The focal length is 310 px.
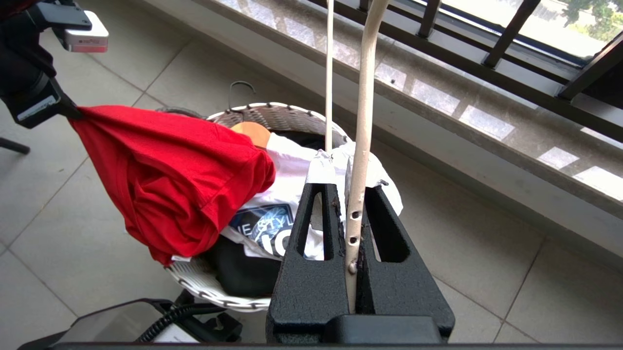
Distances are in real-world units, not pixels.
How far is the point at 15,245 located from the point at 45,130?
360mm

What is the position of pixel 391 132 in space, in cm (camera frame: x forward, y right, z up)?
(78.7, 19.1, 10.4)

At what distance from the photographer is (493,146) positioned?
567mm

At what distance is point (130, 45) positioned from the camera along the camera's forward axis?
107.0 centimetres

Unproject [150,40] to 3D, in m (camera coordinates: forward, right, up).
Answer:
(1.065, -0.550, 0.451)

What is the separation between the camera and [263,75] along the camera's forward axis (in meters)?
0.96

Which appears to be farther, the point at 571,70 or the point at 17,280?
the point at 17,280

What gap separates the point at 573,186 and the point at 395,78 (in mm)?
356

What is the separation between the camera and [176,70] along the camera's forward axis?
1018mm

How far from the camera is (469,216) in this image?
77.5 centimetres

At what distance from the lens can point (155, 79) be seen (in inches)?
40.09

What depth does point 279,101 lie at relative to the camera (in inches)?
37.06

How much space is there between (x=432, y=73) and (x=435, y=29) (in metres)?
0.08

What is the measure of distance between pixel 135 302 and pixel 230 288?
212 mm

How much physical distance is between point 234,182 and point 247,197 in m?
0.03

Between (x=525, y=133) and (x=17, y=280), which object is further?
(x=17, y=280)

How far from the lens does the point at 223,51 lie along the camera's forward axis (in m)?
0.99

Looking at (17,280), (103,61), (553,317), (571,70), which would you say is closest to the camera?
(571,70)

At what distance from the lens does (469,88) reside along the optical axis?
58.6cm

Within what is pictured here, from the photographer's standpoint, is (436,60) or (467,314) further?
(467,314)

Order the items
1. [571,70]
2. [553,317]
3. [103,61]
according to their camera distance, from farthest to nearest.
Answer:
[103,61], [553,317], [571,70]

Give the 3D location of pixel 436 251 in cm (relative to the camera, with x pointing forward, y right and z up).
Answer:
(76.4, 29.5, -18.5)

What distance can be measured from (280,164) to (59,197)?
2.658 ft
